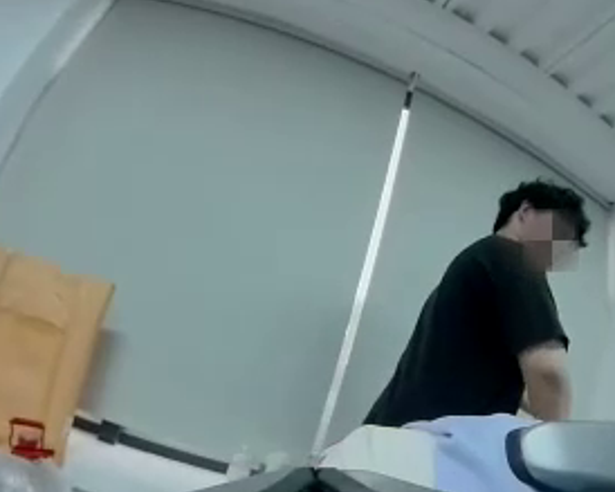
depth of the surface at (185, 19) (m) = 1.8
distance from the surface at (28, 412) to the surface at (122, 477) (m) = 0.4
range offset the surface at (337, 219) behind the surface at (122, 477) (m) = 0.7
